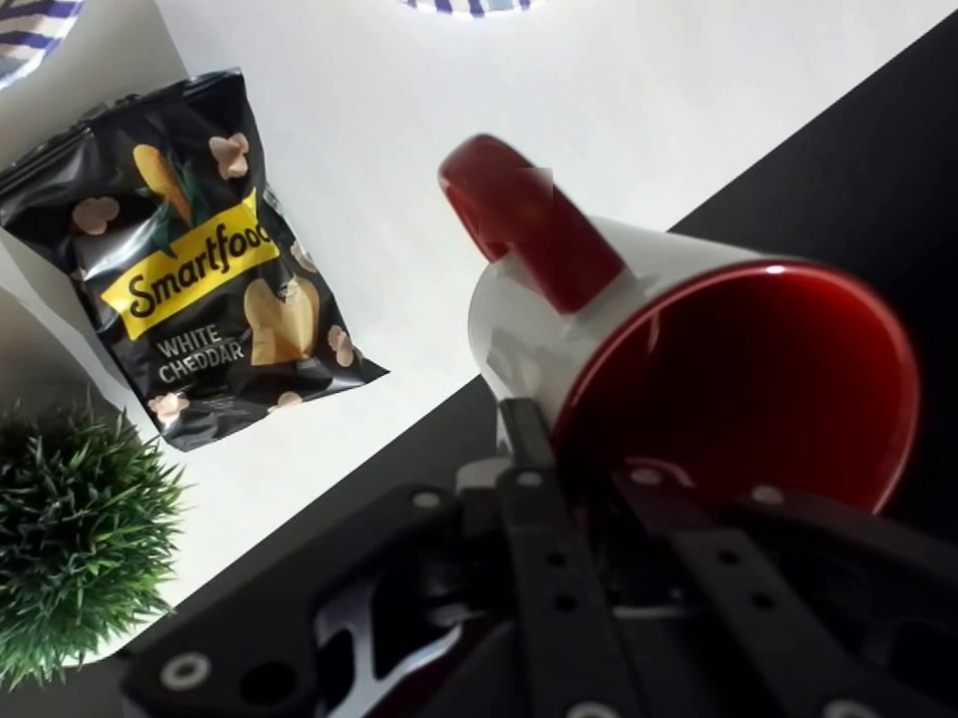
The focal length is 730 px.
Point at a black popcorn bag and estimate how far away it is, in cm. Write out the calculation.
Location: (139, 202)
Endpoints: (96, 112), (247, 425)
Apparent span = sqrt((247 - 96)**2 + (425 - 112)**2) = 348 px
True span ~ 16.2 cm
Depth = focal length * true span / apparent span = 730 * 16.2 / 348 = 34.0 cm
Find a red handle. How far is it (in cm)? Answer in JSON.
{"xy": [516, 212], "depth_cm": 17.4}
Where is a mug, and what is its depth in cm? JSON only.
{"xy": [712, 360], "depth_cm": 20.8}
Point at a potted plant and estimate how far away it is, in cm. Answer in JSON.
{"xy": [6, 532], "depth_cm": 28.7}
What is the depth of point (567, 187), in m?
0.38
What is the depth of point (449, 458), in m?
0.46
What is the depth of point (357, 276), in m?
0.38
